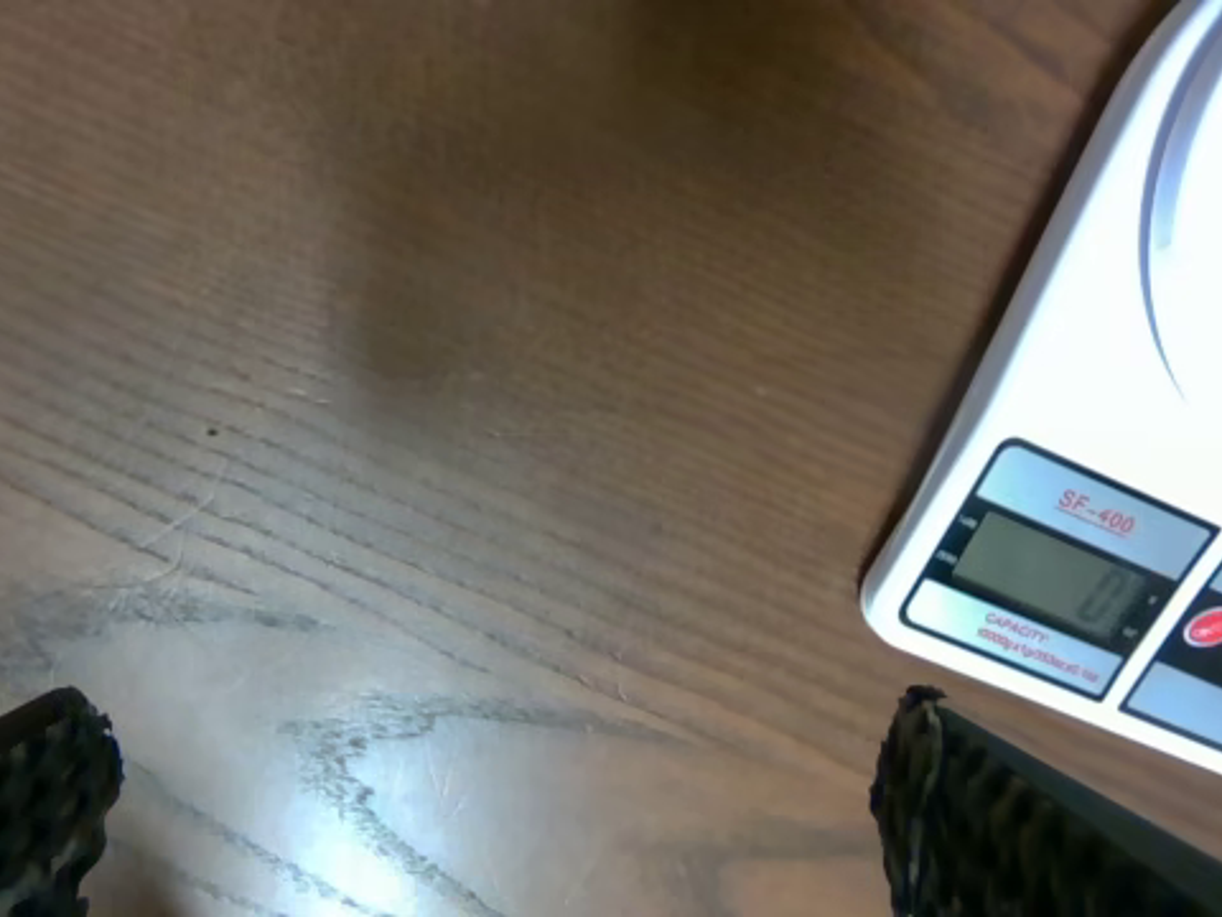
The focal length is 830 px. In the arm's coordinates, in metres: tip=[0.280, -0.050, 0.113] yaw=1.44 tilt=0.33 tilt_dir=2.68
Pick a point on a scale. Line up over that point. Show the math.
Scale: at (1090, 574)
Where the gripper would land: (451, 522)
Gap right in the image ≈ 0.166 m
Gap up in the image ≈ -0.011 m
Image right, in the arm's axes = (cos(yaw), sin(yaw)) = (cos(1.44), sin(1.44)) = (0.130, 0.991)
Image up, in the arm's axes = (-sin(yaw), cos(yaw)) = (-0.991, 0.130)
Move = gap right × image right + gap up × image up = 0.166 × (0.130, 0.991) + (-0.011) × (-0.991, 0.130) = (0.032, 0.163) m
New position = tip + move = (0.280, -0.050) + (0.032, 0.163) = (0.312, 0.113) m
Length of the move = √(0.032² + 0.163²) = 0.166 m
Lined up before the move (within 0.02 m)? 0.166 ≥ 0.02, so no
